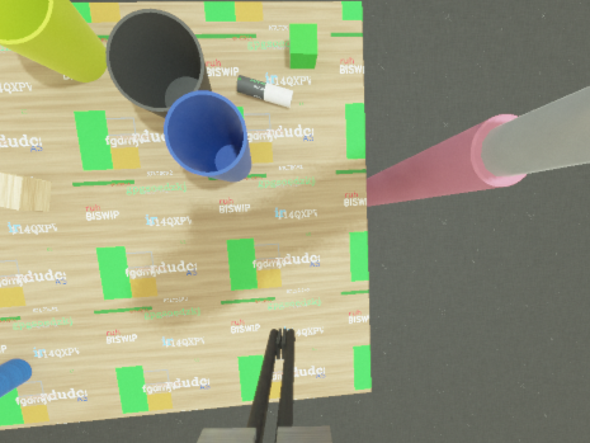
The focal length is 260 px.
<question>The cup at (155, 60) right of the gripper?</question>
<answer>no</answer>
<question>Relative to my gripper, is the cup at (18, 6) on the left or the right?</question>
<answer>left</answer>
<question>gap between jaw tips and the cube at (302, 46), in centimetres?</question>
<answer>around 31.0 centimeters</answer>
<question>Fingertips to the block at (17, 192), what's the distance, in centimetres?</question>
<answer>around 34.7 centimeters</answer>
